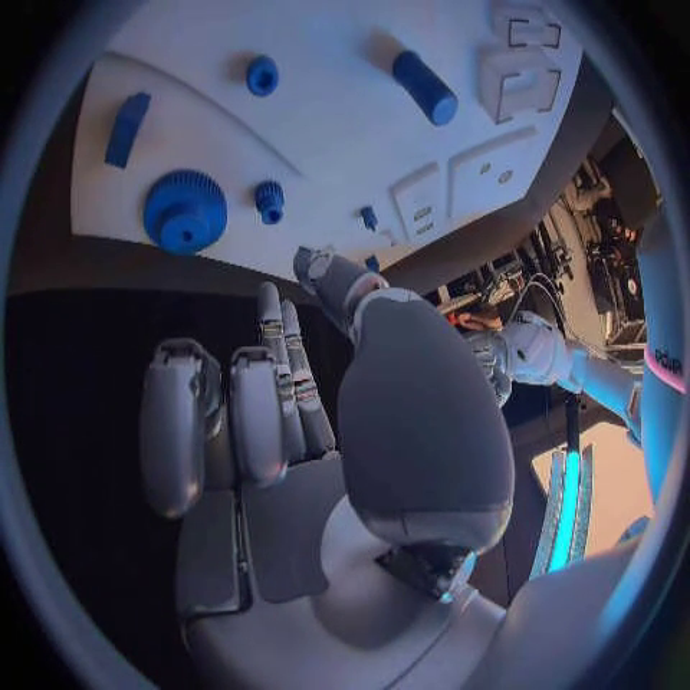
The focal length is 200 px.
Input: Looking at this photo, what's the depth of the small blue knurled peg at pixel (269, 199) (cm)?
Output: 11 centimetres
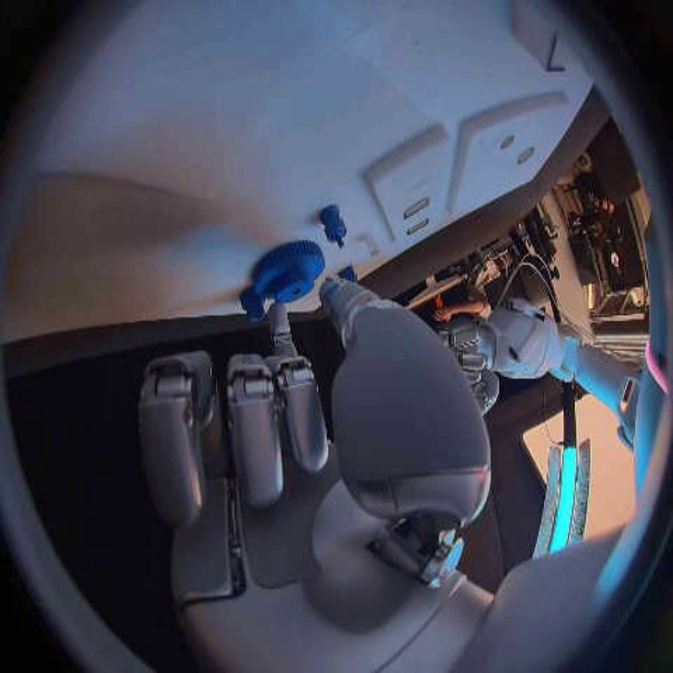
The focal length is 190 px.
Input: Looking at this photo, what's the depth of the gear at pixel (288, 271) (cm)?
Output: 13 centimetres
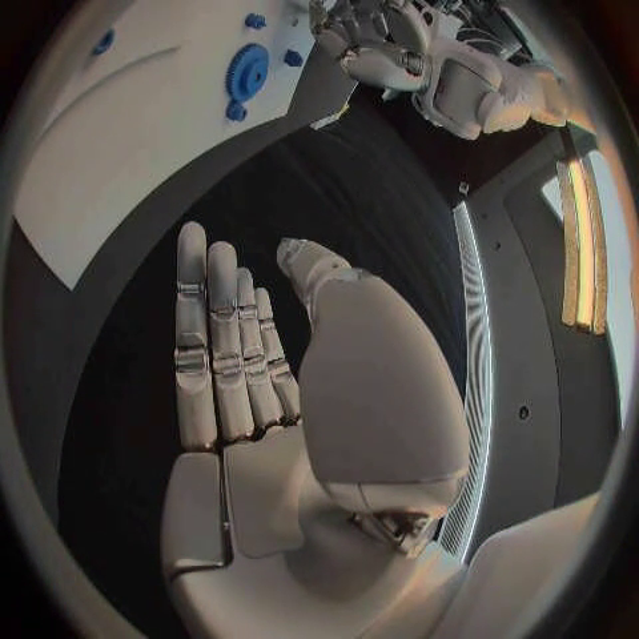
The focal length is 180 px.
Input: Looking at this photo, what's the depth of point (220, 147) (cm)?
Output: 19 centimetres
